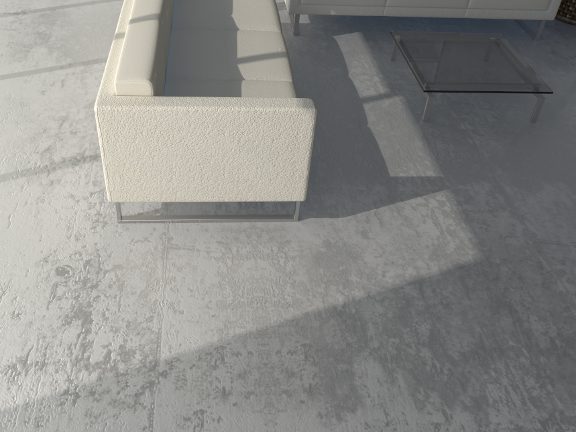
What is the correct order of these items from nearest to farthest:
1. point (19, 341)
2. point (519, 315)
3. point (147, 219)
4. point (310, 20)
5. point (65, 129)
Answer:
1. point (19, 341)
2. point (519, 315)
3. point (147, 219)
4. point (65, 129)
5. point (310, 20)

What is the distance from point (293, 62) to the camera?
378 centimetres

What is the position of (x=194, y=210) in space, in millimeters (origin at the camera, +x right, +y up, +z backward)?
(-413, 22, -2598)

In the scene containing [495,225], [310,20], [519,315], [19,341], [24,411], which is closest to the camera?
[24,411]

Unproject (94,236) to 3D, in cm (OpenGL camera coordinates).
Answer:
(-80, -8, -243)

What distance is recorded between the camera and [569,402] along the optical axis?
200 cm

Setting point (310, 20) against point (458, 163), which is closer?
point (458, 163)

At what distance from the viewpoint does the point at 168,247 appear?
7.91 feet

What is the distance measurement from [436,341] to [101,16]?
3.26 meters

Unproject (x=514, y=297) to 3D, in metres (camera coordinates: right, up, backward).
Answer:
(0.88, -0.32, -2.35)

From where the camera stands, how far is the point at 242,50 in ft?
9.80

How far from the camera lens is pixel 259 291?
7.44 ft

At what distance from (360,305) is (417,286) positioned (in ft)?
0.87

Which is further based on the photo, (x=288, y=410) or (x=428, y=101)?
(x=428, y=101)

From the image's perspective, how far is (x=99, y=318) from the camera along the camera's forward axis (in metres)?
2.10

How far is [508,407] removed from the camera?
197 centimetres

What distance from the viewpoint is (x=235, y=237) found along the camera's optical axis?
8.16ft

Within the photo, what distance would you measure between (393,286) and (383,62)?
2.00m

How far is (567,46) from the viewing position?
4279 millimetres

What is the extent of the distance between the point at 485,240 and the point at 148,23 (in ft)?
5.62

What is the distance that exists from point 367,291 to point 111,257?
102 centimetres

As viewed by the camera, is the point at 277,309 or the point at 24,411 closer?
the point at 24,411

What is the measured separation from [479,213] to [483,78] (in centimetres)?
101
